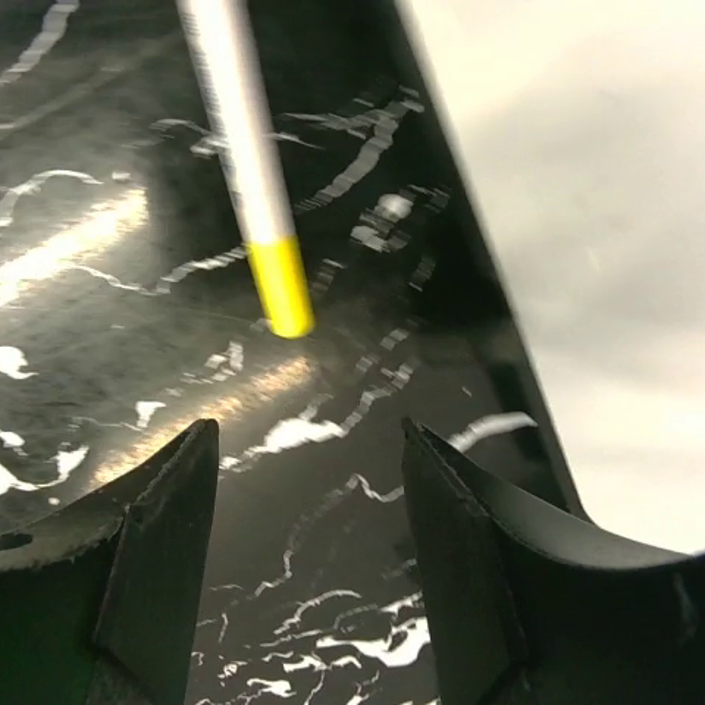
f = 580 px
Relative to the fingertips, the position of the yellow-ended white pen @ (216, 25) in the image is higher.
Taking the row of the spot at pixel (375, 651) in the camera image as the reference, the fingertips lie above it.
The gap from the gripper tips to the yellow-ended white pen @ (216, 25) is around 4.2 in.
